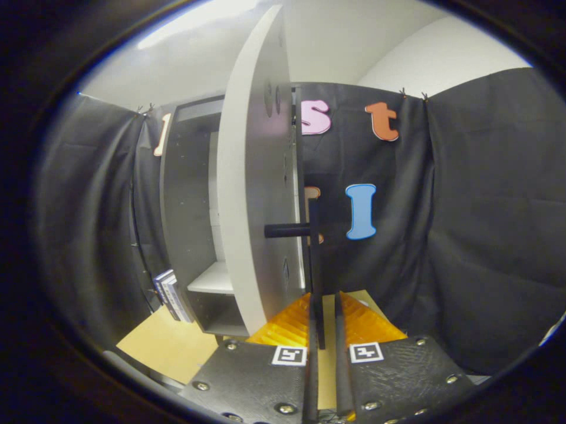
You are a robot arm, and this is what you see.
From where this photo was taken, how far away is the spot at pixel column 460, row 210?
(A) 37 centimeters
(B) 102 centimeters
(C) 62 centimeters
C
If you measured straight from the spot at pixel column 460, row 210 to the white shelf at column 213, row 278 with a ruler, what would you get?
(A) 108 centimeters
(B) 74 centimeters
A
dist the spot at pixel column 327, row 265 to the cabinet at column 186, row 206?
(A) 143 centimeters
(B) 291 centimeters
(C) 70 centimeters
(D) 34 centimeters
C
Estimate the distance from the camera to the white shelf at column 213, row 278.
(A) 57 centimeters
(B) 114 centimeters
A
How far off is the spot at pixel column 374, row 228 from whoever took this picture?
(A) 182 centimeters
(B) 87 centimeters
B
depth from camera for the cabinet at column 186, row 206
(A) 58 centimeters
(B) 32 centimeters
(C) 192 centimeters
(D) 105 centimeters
A
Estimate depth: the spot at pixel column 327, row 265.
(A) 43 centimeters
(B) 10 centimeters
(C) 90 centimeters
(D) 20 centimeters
C
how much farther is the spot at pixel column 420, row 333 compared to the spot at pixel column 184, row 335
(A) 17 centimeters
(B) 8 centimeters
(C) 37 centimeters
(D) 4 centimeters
A
